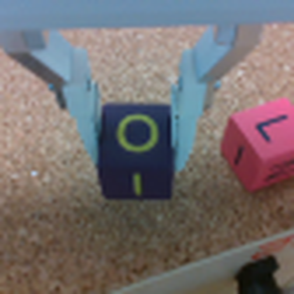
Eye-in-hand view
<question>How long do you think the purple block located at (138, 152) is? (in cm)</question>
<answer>My estimate is 4.9 cm.</answer>
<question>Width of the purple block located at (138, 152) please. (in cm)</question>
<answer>Best guess: 3.3 cm.</answer>
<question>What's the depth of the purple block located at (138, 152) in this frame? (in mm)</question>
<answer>Estimated at 175 mm.</answer>
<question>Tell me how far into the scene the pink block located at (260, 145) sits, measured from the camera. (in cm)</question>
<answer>19.1 cm.</answer>
